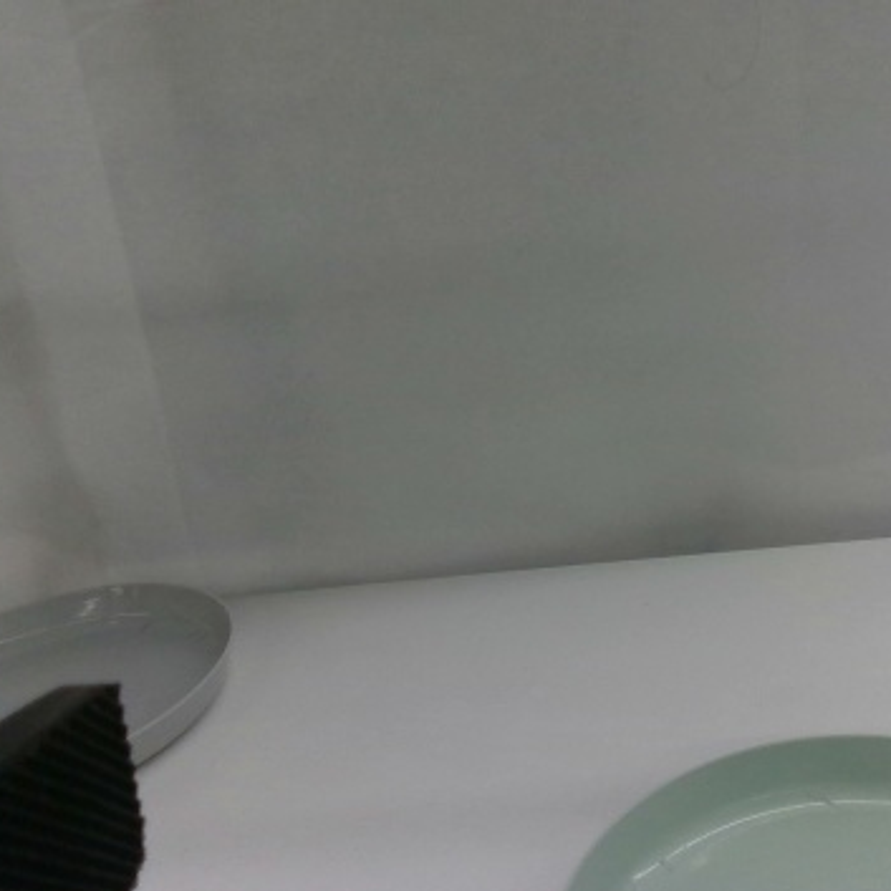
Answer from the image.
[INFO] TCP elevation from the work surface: 19.6 cm
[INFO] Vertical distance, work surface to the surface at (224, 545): 3.1 cm
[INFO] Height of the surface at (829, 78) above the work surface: 23.7 cm
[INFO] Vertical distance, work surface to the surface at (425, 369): 11.8 cm
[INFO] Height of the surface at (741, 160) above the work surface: 20.4 cm
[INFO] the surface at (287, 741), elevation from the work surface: 0.0 cm
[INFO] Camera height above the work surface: 26.7 cm
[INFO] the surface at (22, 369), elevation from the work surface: 14.4 cm
